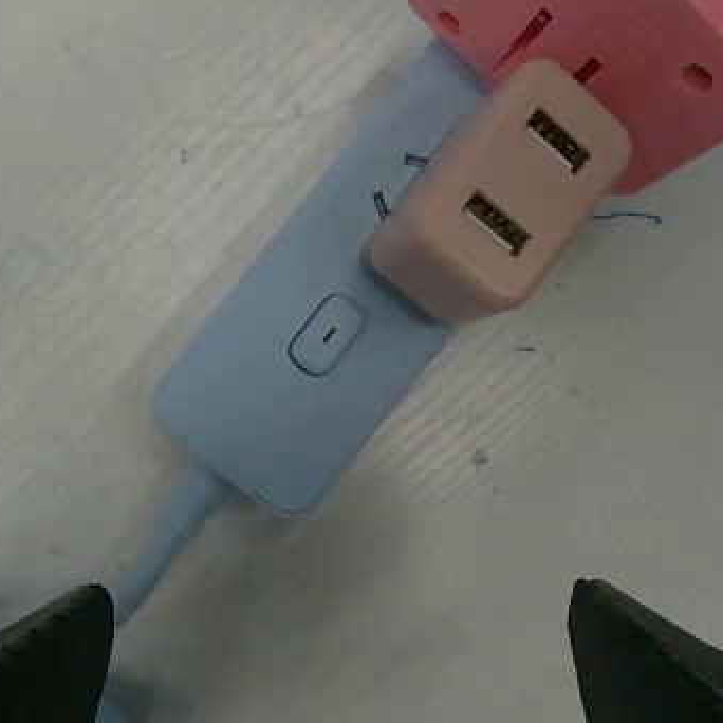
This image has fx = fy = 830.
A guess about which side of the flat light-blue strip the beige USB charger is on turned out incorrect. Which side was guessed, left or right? left
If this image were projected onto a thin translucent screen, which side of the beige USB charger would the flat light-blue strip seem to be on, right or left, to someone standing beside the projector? left
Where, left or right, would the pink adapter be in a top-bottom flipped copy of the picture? right
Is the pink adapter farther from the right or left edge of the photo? left
